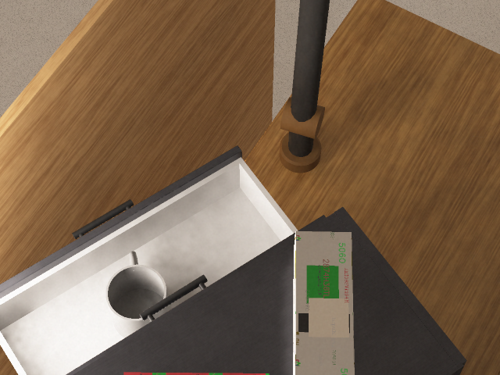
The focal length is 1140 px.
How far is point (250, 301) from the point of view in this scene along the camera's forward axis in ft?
4.822

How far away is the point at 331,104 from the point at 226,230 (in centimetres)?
49.6

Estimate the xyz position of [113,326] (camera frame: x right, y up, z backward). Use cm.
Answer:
(-20.2, -20.5, -169.5)

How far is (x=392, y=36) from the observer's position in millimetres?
2242

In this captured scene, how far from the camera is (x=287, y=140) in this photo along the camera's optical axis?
2090mm

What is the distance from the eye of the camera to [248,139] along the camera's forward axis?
285.5cm

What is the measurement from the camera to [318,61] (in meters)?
1.834

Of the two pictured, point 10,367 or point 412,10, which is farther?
point 412,10

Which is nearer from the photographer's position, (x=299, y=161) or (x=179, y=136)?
(x=299, y=161)

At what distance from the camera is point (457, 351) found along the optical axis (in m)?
1.437

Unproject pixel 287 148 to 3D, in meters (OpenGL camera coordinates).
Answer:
(0.069, 0.070, -2.082)

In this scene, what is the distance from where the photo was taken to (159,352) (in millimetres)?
1437

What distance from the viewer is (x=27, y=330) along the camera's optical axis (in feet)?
5.550

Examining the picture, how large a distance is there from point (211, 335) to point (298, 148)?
66.7cm

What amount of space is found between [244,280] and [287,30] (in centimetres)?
183.2

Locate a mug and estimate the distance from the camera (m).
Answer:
(133,295), 1.713 m

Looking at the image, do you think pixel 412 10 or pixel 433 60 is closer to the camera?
pixel 433 60

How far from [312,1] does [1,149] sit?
1.680ft
